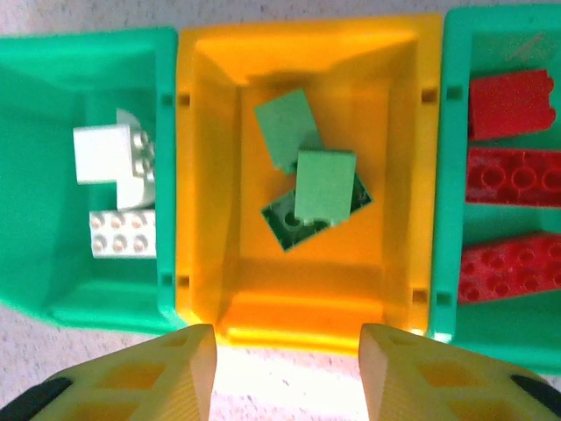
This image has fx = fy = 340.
Considering the green brick near x=326, y=171 and the green lego near x=287, y=123, which is farther from the gripper's fingertip position?
(A) the green lego (B) the green brick

A

Which vertical image direction should the gripper follow to line up with the yellow-orange bin near x=366, y=74?
(A) down (B) up

B

Gripper needs to line up with the yellow-orange bin near x=366, y=74. Right or left?
(A) right (B) left

A

